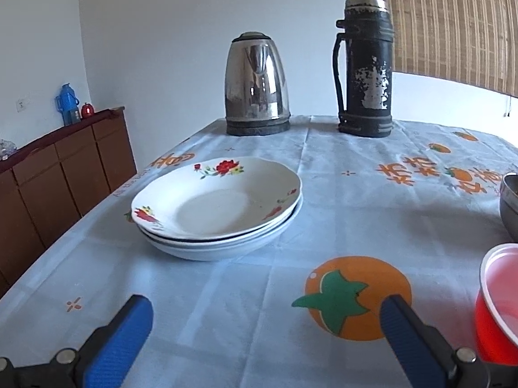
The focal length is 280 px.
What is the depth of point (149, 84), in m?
1.950
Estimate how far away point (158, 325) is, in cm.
18.9
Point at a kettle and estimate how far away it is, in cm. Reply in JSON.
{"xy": [256, 88], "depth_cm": 57.5}
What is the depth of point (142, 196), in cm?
28.5
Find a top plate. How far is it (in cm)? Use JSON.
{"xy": [216, 198], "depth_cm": 32.4}
